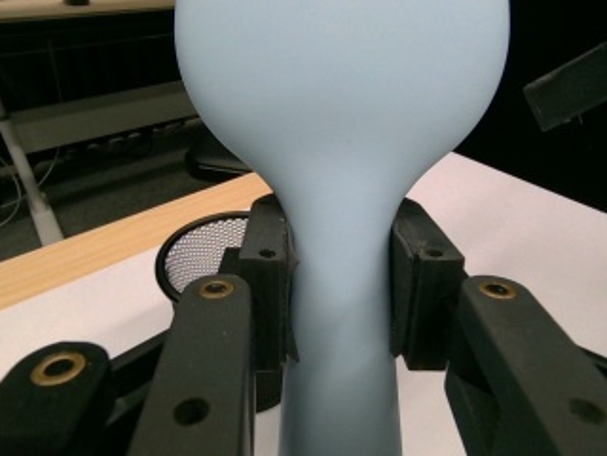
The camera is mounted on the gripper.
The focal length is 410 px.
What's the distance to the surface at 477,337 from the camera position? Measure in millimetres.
around 67mm
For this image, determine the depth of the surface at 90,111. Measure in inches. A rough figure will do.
around 59in
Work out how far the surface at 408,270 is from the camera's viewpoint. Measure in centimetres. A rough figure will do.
around 9cm
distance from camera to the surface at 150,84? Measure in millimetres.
around 1726mm
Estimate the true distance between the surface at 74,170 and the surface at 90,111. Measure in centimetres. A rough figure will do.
around 47cm
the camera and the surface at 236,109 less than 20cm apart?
yes
